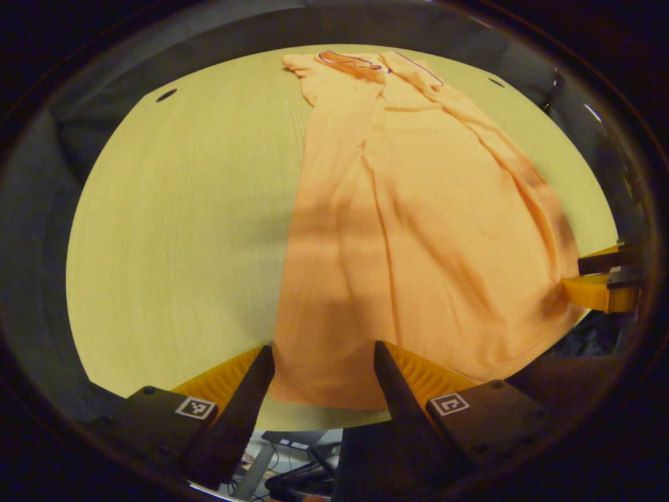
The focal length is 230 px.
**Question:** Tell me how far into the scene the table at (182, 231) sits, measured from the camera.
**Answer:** 0.154 m.

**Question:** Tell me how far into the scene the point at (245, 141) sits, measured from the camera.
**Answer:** 0.181 m.

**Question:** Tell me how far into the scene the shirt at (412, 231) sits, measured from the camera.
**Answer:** 0.149 m.

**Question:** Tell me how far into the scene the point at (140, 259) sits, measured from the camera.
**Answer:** 0.146 m.

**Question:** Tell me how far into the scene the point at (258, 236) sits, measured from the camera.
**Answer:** 0.153 m.

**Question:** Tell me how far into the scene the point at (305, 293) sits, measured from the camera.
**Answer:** 0.142 m.

